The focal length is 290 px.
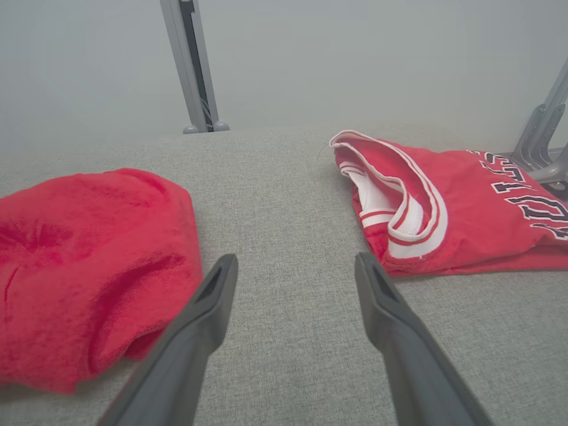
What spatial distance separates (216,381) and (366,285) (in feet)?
0.373

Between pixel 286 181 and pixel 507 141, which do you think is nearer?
pixel 286 181

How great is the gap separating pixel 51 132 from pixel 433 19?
92.1 cm

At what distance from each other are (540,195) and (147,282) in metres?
0.316

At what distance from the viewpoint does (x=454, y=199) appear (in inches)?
9.35

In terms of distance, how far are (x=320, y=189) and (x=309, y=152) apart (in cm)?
8.2

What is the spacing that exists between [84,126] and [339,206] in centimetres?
70.9

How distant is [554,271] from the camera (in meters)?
0.209

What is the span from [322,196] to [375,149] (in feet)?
0.210

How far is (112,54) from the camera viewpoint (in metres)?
0.632

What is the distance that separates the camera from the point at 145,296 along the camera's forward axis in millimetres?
167

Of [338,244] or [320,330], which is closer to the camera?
[320,330]

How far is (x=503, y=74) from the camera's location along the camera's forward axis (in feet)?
2.557

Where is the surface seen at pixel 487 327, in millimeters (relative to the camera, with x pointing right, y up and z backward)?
(129, -72, -175)

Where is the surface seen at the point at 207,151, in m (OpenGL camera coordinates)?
(-0.091, 0.073, -0.360)

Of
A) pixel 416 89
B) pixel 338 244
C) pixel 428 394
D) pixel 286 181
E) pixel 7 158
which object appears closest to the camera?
pixel 428 394

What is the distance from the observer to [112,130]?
0.724 m

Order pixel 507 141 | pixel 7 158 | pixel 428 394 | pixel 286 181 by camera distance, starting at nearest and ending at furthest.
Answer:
pixel 428 394 < pixel 286 181 < pixel 7 158 < pixel 507 141

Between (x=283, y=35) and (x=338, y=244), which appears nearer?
(x=338, y=244)

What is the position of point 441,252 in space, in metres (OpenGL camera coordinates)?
(0.108, -0.027, -0.196)

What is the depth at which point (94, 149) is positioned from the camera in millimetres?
377

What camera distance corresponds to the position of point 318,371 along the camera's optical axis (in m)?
0.157

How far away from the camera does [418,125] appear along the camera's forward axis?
1.453 feet
